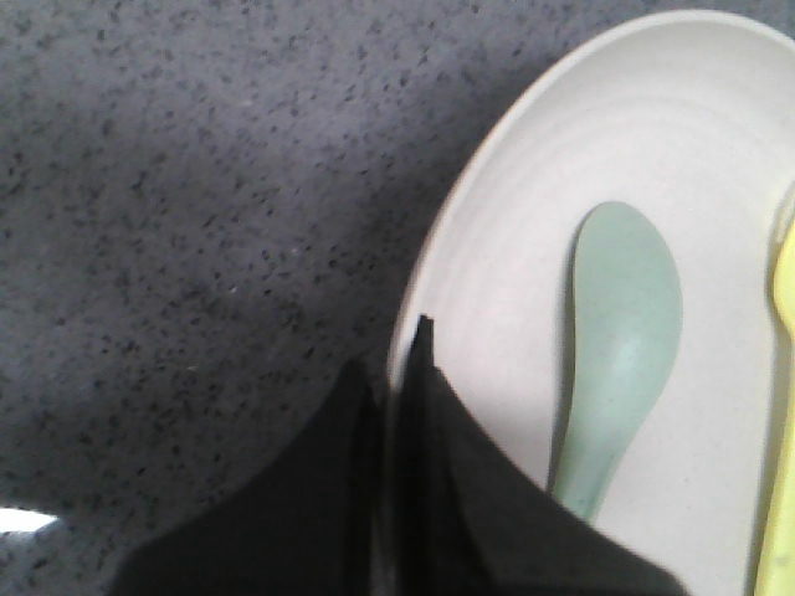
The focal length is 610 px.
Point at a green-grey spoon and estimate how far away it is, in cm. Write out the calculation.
Location: (617, 349)
Edges: (607, 489), (633, 209)
Apparent span = sqrt((633 - 607)^2 + (489 - 209)^2) = 281 px
True span: about 8.6 cm
Distance from the camera = focal length * true span / apparent span = 610 * 8.6 / 281 = 18.7 cm
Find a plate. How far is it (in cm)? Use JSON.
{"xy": [522, 248], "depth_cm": 17.4}
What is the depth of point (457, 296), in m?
0.16
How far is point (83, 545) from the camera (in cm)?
14.8
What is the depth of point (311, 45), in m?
0.19
